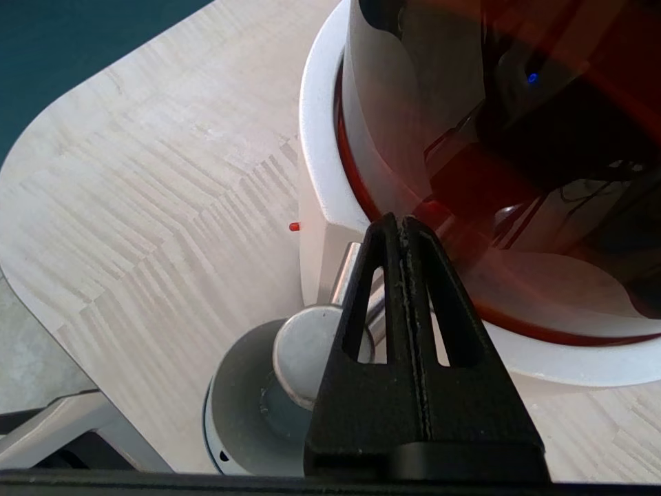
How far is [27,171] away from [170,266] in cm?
16.5

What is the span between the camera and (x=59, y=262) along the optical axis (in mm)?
388

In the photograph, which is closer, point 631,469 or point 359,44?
point 359,44

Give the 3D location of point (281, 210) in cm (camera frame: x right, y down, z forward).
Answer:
(-4.4, -3.4, 40.8)

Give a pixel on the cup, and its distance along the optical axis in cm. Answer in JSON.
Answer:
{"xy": [239, 385], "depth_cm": 21.5}

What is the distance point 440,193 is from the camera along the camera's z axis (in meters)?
0.127

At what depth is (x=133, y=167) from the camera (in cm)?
42.1

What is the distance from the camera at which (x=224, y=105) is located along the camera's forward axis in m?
0.447

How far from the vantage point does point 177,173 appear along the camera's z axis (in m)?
0.419

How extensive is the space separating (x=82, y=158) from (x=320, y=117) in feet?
1.131

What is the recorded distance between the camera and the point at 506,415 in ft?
0.224

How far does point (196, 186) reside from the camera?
0.415 m

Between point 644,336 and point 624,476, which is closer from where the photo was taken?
point 644,336

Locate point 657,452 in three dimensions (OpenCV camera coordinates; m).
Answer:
(0.270, 0.169, 0.345)

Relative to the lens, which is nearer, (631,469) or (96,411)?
(631,469)

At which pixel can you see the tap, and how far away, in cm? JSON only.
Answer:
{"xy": [301, 351], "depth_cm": 10.6}

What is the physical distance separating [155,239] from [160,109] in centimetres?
13.7

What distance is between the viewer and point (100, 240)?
39.5 cm

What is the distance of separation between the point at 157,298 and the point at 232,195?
0.363ft
